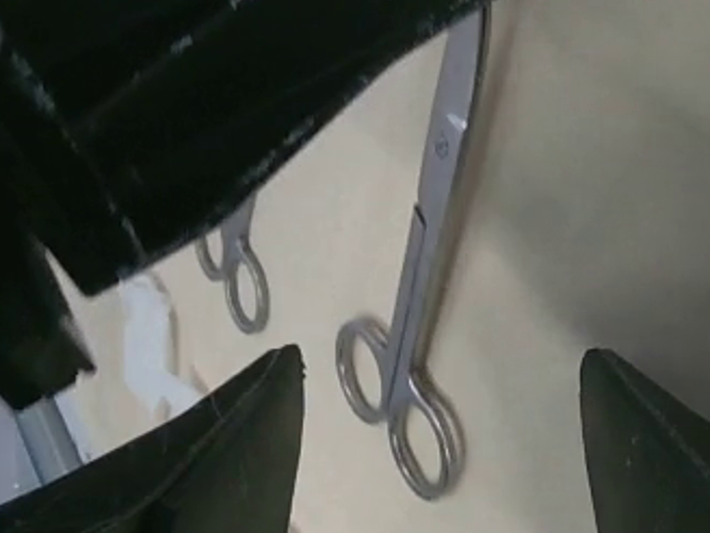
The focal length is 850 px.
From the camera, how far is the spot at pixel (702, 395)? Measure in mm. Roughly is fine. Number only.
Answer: 134
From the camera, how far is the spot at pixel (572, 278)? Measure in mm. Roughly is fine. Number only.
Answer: 156
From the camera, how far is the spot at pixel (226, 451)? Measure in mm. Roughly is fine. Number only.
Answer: 101
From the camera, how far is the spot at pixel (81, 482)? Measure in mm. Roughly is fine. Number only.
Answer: 92
